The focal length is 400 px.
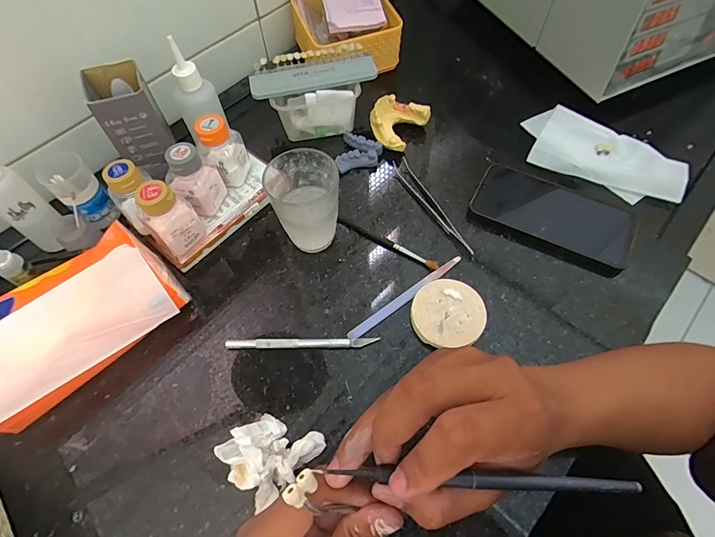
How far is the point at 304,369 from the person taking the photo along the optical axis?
365 millimetres

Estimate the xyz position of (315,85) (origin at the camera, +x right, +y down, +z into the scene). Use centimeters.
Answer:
(-4.8, -21.1, 46.4)

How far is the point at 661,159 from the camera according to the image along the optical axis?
1.571 feet

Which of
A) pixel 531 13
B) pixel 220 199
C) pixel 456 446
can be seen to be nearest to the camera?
pixel 456 446

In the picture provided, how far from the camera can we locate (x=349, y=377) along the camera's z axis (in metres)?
0.36

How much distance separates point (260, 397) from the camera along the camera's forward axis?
13.97 inches

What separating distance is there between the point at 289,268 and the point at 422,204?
0.535 feet

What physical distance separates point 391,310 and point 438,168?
7.57 inches

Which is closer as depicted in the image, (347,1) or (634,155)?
(634,155)

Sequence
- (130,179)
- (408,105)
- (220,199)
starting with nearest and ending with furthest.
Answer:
(130,179), (220,199), (408,105)

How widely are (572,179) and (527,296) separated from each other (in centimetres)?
19.6

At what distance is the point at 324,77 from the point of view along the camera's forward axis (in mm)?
470

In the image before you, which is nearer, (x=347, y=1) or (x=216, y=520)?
(x=216, y=520)

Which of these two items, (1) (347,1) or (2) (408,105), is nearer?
(2) (408,105)

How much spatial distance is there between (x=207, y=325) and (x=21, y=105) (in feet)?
1.17

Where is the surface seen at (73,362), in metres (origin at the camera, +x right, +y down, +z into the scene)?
(-0.235, 0.078, 0.333)

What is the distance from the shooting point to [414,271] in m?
0.41

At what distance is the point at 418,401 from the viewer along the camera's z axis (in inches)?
6.89

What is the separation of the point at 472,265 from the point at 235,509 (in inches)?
11.83

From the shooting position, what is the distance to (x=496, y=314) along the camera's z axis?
1.267 ft

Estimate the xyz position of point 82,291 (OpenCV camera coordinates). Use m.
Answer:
(-0.226, 0.019, 0.330)

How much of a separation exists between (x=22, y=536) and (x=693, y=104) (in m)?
0.90

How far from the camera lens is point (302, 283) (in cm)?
40.9
